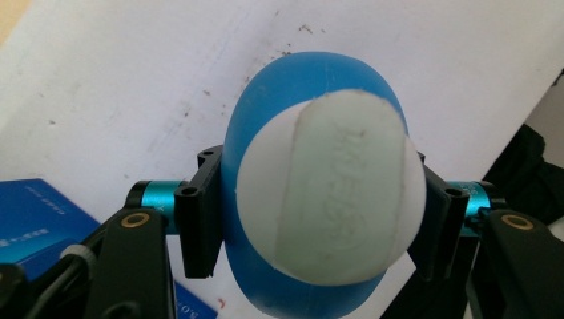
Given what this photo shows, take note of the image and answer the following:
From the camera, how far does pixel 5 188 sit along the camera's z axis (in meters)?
0.28

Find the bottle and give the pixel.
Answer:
(266, 85)

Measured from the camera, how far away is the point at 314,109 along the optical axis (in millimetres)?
62

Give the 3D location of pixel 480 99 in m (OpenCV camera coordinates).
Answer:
(0.207, -0.063, 0.298)

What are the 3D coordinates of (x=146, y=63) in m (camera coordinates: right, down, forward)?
(-0.145, -0.104, 0.308)

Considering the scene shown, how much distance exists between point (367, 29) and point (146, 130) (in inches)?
10.13

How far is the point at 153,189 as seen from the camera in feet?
0.28

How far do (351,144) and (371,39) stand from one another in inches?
10.96

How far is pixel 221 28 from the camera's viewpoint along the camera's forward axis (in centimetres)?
30.4

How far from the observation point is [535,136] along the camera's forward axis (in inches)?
16.09

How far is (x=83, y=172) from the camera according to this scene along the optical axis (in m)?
0.31

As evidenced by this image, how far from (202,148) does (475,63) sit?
0.30m

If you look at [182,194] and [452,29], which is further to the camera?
[452,29]

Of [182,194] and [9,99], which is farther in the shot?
[9,99]

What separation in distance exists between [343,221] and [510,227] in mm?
40

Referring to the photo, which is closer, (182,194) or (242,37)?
(182,194)

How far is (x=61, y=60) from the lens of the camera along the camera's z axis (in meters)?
0.31

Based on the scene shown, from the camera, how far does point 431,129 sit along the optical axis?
0.30 meters
